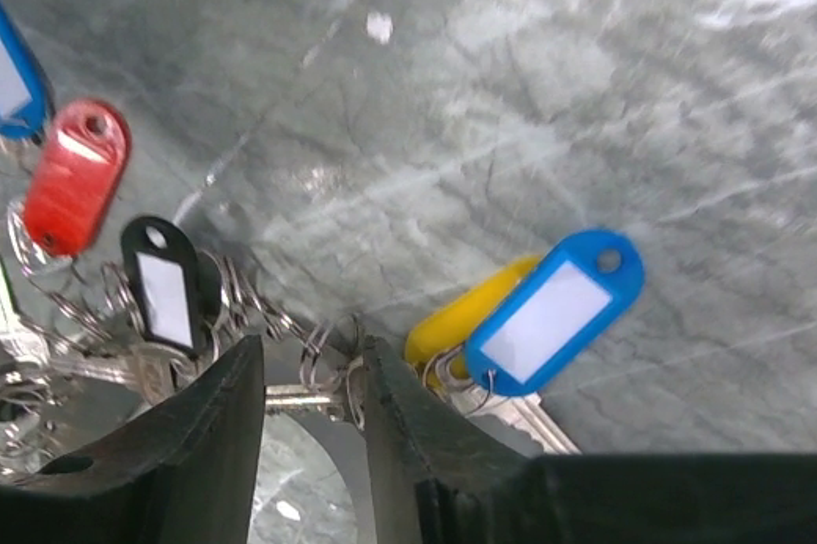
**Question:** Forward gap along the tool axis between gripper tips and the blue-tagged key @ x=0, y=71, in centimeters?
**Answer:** Approx. 7.3 centimeters

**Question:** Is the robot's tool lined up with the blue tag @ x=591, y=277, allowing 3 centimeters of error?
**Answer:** No

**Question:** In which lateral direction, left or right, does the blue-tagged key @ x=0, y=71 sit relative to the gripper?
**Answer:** Left

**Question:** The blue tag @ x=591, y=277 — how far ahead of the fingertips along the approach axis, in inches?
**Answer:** Approx. 0.3 inches

